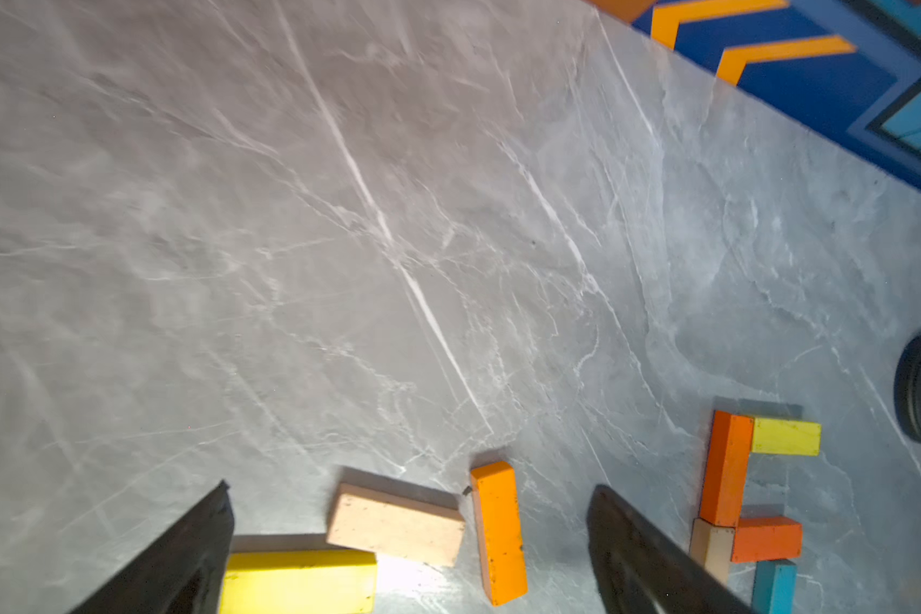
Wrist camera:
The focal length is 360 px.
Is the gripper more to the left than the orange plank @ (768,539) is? Yep.
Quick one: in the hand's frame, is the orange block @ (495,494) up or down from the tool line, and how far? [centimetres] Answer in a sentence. The up/down move of the end effector in its own frame that lines it up with the orange block @ (495,494) is 13.5 centimetres down.
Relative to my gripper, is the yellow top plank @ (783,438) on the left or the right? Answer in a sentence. For alignment with the yellow top plank @ (783,438), the direction of travel is right.
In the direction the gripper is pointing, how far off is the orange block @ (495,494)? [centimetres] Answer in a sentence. The gripper's remaining advance to be level with the orange block @ (495,494) is 10.4 centimetres.
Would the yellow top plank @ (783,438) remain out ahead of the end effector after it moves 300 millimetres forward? Nope.
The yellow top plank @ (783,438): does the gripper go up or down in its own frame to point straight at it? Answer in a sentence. For pointing at the yellow top plank @ (783,438), the required vertical shift in the gripper frame is down.
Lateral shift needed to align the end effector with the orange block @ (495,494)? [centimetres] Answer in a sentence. Laterally, the orange block @ (495,494) lies away from the gripper tips by 5.6 centimetres right.
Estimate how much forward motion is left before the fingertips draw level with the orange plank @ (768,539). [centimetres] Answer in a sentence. The fingertips would draw level with the orange plank @ (768,539) after a forward move of 13.7 centimetres.
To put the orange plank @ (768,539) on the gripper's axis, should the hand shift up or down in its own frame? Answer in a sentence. For pointing at the orange plank @ (768,539), the required vertical shift in the gripper frame is down.
